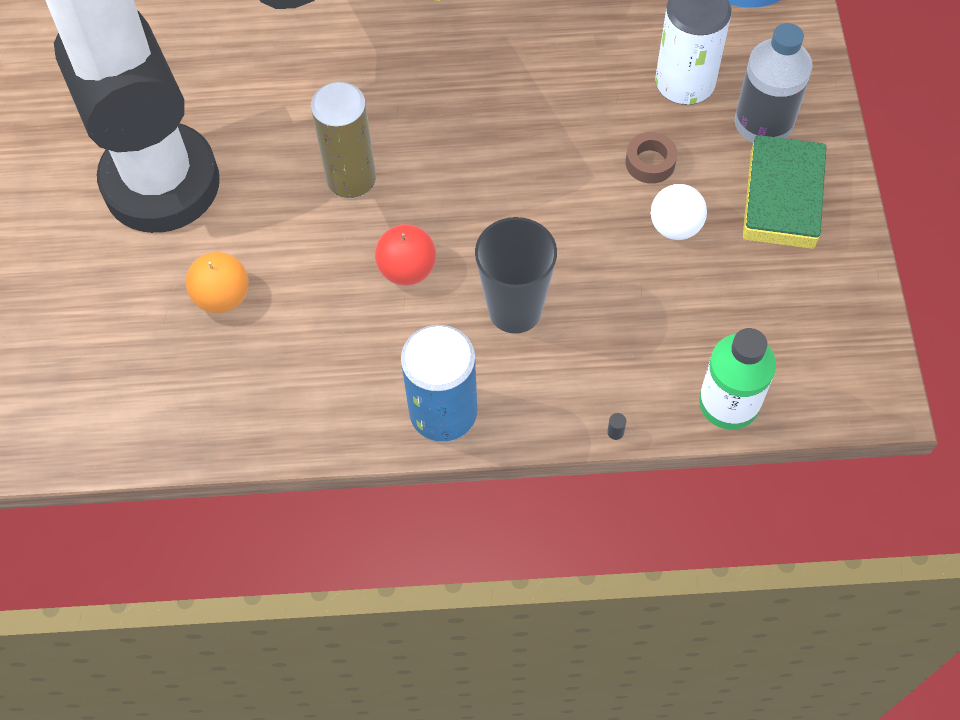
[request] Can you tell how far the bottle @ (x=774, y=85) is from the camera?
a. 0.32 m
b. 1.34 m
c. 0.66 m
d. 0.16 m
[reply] b.
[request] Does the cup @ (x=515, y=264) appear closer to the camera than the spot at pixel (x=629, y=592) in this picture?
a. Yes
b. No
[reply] b.
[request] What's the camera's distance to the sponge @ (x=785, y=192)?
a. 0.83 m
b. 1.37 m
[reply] b.
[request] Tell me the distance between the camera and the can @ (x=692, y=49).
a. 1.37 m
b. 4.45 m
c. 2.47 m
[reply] a.
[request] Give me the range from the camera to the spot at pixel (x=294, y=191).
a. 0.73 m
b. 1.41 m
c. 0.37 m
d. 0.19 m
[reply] b.
